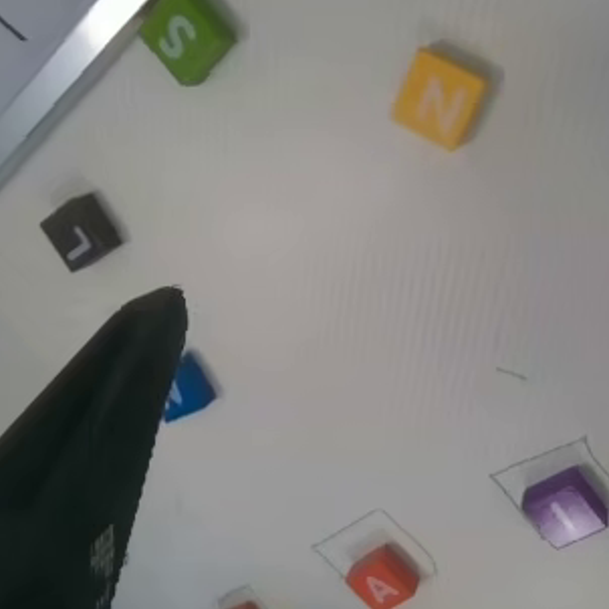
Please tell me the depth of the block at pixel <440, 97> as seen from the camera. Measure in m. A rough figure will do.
Close to 0.25 m.
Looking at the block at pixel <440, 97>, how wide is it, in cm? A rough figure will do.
My estimate is 3 cm.
